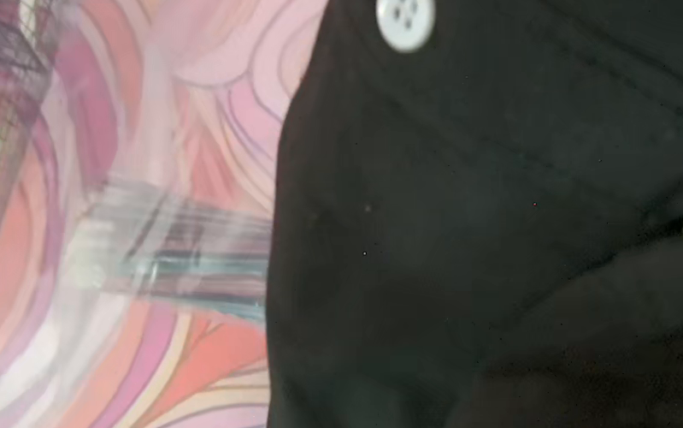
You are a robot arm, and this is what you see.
- If you stretched a string from the surface at (442, 30) straight to the surface at (173, 318), how long would it be, in centimeters?
- ~55.1 cm
- Depth of the surface at (576, 82) from the viewer, in centimeters?
- ~8.5 cm
- Measure how far the surface at (444, 55) and the surface at (415, 191) are from each other. (in centimeters)
- ~3.0 cm
- Range to the surface at (527, 91), in centimeters?
- ~8.9 cm
- What's the camera depth reading for the surface at (415, 191), in centimeters?
- ~11.6 cm
